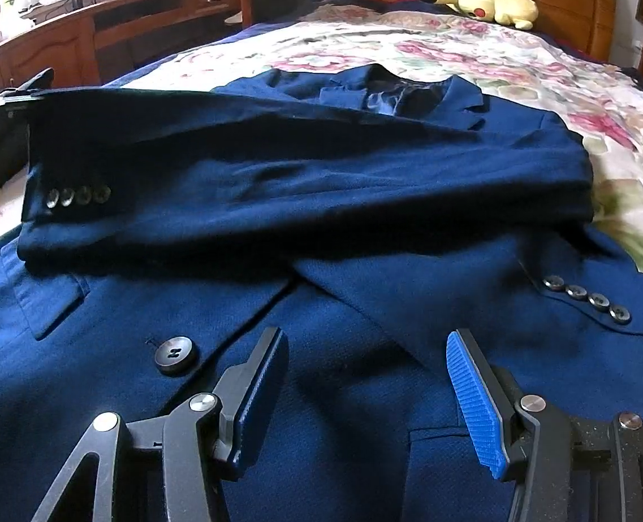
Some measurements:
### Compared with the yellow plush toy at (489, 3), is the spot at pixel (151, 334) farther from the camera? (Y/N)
N

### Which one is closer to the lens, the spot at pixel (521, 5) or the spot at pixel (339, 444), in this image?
spot at pixel (339, 444)

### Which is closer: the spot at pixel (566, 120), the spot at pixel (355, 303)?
spot at pixel (355, 303)

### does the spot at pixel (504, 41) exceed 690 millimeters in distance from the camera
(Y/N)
Y

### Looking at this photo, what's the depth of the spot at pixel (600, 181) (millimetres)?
266

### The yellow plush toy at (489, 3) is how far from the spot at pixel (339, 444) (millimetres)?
1598

